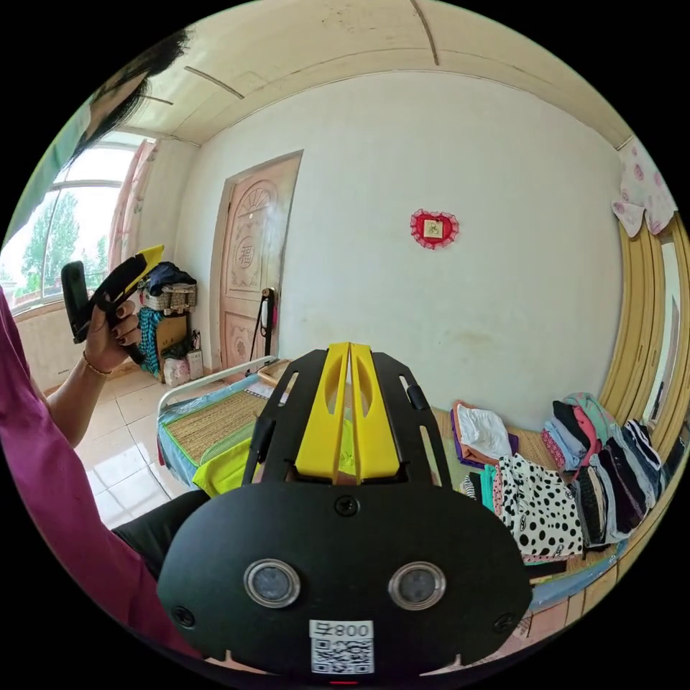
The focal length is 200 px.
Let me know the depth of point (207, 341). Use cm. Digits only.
224.6
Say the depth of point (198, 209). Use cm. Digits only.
186.5
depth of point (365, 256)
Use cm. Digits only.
134.2
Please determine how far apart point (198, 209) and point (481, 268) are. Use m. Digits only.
3.299
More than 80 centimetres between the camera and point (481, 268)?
yes
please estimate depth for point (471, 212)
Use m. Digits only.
1.013
